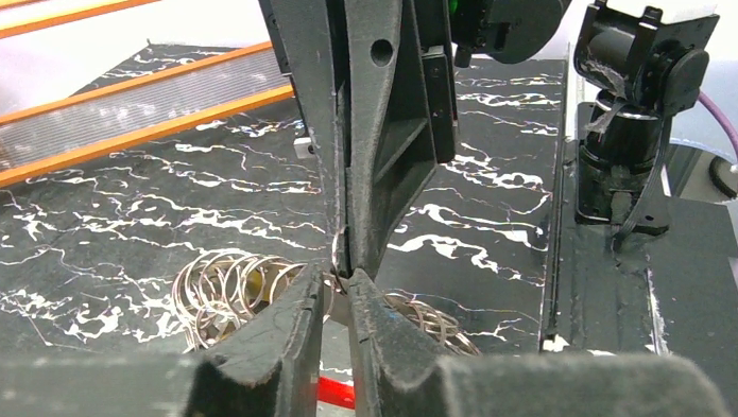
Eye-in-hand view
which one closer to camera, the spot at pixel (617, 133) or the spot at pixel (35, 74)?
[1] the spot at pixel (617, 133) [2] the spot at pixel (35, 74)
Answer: [1] the spot at pixel (617, 133)
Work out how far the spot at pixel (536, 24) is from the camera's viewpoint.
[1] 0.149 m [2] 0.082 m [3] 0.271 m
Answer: [3] 0.271 m
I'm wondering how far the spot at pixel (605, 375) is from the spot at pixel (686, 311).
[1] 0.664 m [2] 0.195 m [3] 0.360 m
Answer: [3] 0.360 m
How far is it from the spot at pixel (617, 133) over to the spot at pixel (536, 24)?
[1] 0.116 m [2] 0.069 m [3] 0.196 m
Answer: [3] 0.196 m
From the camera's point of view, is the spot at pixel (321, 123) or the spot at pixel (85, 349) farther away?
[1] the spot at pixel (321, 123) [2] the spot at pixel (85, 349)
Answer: [2] the spot at pixel (85, 349)
